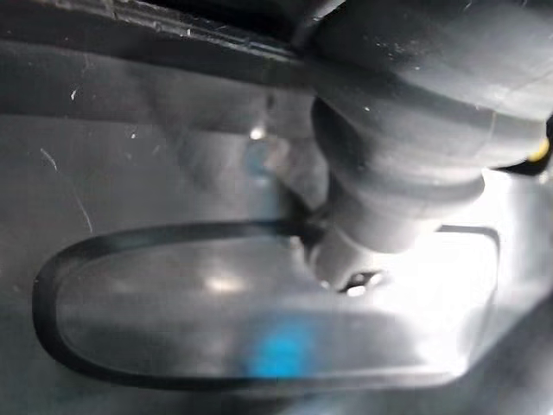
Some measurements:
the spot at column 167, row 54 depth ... 69 millimetres
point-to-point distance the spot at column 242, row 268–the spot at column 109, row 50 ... 75 millimetres
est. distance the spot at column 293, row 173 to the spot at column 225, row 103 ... 31 millimetres
